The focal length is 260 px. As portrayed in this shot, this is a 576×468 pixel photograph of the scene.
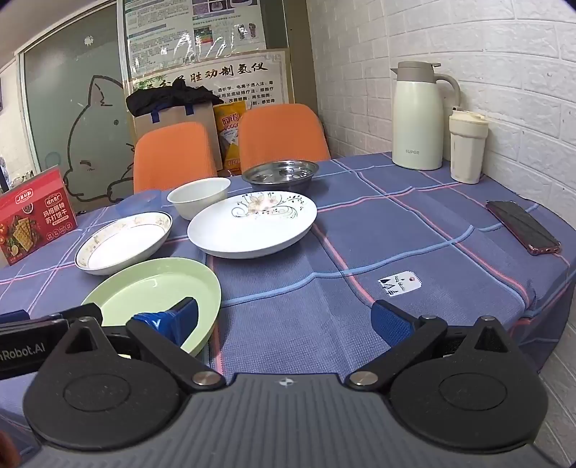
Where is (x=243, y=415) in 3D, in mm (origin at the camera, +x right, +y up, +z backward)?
(-9, -35, -44)

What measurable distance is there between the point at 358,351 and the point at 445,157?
23.87 inches

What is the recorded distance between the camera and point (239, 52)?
1.208 meters

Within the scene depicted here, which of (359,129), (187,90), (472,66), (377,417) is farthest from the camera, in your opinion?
(187,90)

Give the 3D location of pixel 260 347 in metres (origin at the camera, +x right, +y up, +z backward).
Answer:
(-0.022, -0.093, -0.207)

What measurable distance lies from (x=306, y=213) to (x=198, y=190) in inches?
9.25

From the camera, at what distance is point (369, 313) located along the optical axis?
0.224m

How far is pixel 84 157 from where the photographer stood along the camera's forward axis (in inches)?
50.63

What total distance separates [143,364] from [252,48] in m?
1.572

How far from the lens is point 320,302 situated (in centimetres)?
24.4

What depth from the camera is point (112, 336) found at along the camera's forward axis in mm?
74

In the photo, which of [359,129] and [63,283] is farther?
[359,129]

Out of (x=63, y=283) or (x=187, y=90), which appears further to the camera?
(x=187, y=90)

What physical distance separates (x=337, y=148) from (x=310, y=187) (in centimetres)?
89.4

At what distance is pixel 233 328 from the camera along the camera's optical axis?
229 millimetres

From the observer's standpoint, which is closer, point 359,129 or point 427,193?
point 427,193

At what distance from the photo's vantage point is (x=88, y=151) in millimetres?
1280

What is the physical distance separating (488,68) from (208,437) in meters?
0.662

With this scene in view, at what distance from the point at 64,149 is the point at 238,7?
4.474 feet

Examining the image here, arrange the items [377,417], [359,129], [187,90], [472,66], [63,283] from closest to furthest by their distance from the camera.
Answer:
[377,417] → [63,283] → [472,66] → [359,129] → [187,90]

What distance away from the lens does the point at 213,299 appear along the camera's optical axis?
0.826 feet

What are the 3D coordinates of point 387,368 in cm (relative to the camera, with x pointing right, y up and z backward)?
(2.6, -3.4, -6.0)

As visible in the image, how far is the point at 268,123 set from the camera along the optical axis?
103.2 cm
